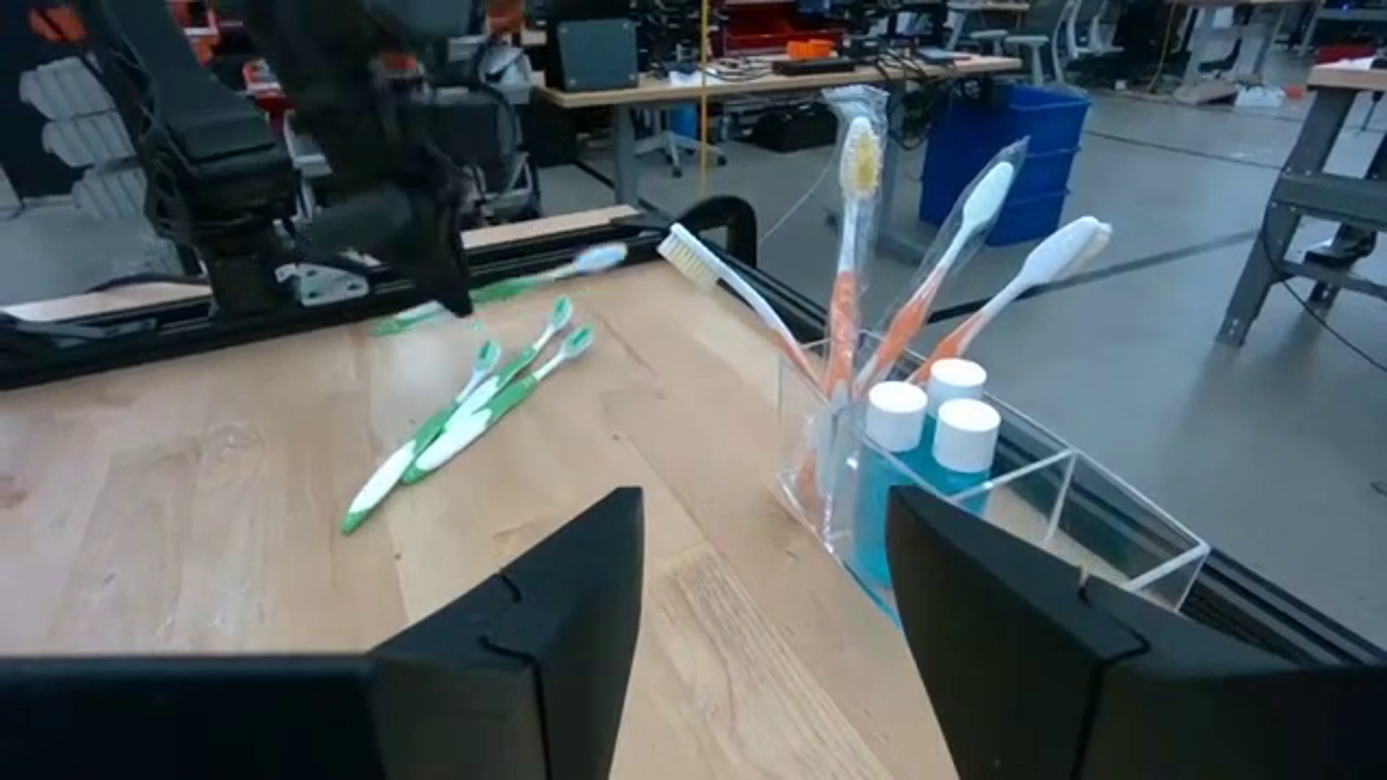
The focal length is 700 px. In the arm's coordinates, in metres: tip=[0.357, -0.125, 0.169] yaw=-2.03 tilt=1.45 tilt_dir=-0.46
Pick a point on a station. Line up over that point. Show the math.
Station: pixel (757, 586)
Going straight down, the gripper lands: below the image
Offset right in the image ≈ 0.011 m
Offset up in the image ≈ 0.155 m
Image right, in the arm's axes = (cos(yaw), sin(yaw)) = (cos(-2.03), sin(-2.03)) = (-0.443, -0.896)
Image up, in the arm's axes = (-sin(yaw), cos(yaw)) = (0.896, -0.443)
Move = offset right * image right + offset up * image up = 0.011 * (-0.443, -0.896) + 0.155 * (0.896, -0.443) = (0.134, -0.079) m
Target = tip + move = (0.357, -0.125) + (0.134, -0.079) = (0.491, -0.204) m
Distance to move = sqrt(0.134^2 + (-0.079)^2) = 0.156 m
Lined up before moving (within 0.02 m)? 0.156 >= 0.02, so no
